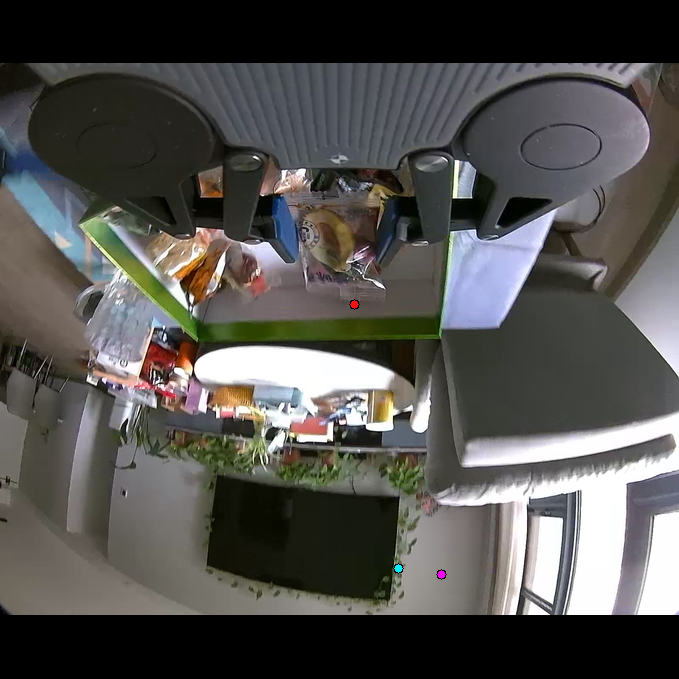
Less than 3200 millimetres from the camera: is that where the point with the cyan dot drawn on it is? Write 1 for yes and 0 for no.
1
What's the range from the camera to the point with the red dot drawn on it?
Along the camera's viewing axis, the point with the red dot drawn on it is 318 millimetres out.
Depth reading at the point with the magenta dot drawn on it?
The camera sees the point with the magenta dot drawn on it at a depth of 1791 millimetres.
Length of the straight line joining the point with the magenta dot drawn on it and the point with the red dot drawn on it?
The vector from the point with the magenta dot drawn on it to the point with the red dot drawn on it has a length of 2492 millimetres.
